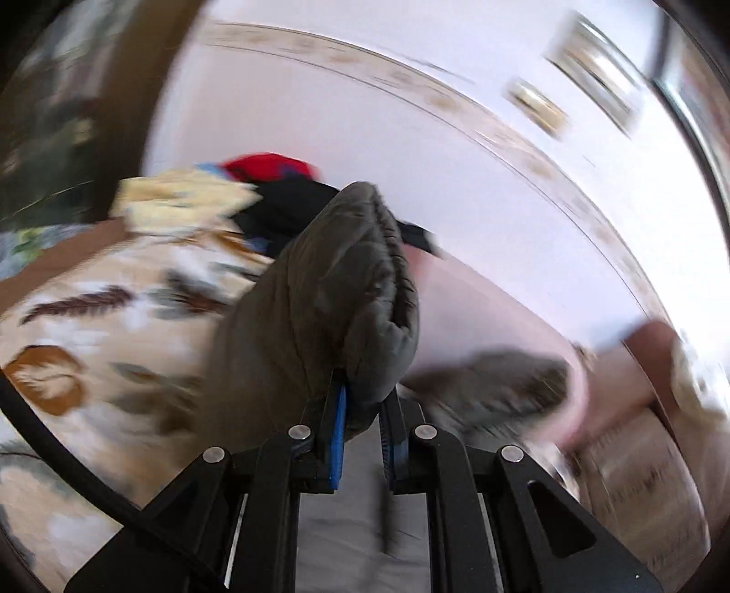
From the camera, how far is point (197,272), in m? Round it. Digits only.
0.43
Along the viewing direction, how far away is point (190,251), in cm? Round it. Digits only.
46
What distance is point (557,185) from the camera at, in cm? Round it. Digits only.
59
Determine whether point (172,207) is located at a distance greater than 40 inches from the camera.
no
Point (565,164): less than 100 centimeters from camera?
yes
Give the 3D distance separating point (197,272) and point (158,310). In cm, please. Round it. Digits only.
10
